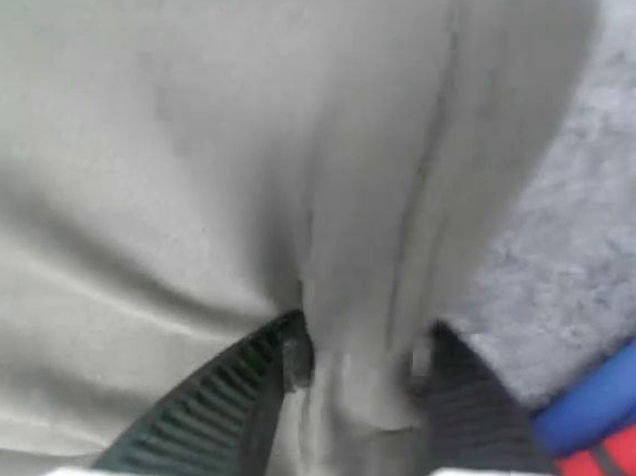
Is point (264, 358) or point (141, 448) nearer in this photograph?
point (141, 448)

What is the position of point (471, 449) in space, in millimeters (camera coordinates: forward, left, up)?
(84, -26, -35)

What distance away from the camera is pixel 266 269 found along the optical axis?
0.14m

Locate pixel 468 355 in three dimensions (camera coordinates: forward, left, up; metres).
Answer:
(0.111, -0.033, -0.026)

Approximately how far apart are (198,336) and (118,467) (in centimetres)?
6.8

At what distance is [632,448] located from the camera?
12.4 centimetres

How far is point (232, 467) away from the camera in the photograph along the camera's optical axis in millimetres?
84

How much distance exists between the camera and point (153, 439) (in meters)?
0.09

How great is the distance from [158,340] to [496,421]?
0.10 m

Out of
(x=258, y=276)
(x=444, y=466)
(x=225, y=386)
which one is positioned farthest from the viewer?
(x=258, y=276)

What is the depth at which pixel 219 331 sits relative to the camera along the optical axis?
0.481 feet

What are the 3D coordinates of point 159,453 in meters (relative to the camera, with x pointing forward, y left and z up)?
(0.084, 0.026, -0.036)

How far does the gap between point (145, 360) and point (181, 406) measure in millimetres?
62

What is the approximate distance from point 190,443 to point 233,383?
18 mm

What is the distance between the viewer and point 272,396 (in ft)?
0.36

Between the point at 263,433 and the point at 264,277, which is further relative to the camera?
the point at 264,277

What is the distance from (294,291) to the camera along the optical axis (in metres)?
0.14

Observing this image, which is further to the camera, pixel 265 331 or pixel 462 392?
pixel 265 331

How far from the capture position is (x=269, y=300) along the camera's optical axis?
0.14 meters

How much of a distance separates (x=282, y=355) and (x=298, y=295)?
24mm

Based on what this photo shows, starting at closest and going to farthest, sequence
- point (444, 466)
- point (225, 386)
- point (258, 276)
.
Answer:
1. point (444, 466)
2. point (225, 386)
3. point (258, 276)

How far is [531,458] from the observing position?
82 millimetres

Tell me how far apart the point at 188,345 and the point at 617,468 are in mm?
119
